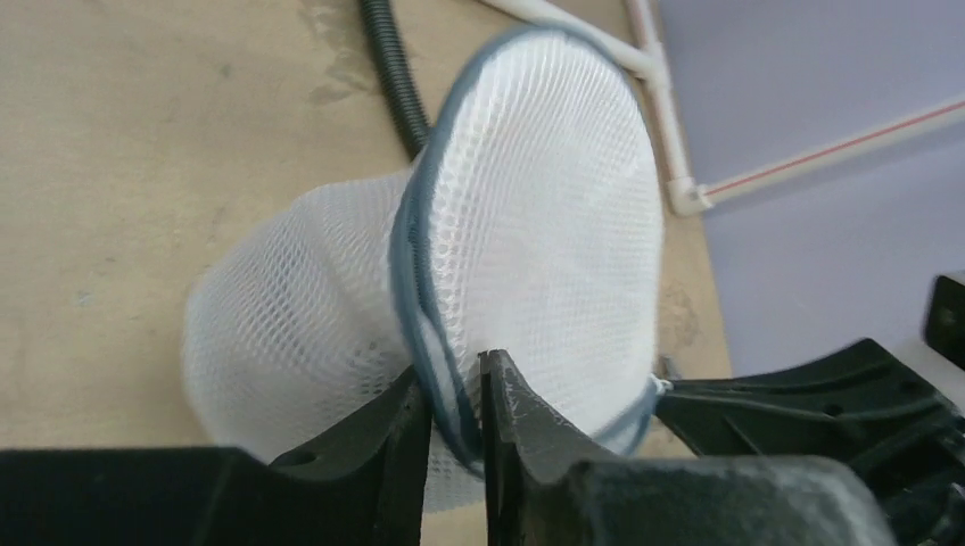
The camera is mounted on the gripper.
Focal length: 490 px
Along the gripper's pointing direction, the hose lies ahead of the fingertips by 28.1 cm.
I need to move sideways to line up with the hose, and the move is 6.7 cm to the left.
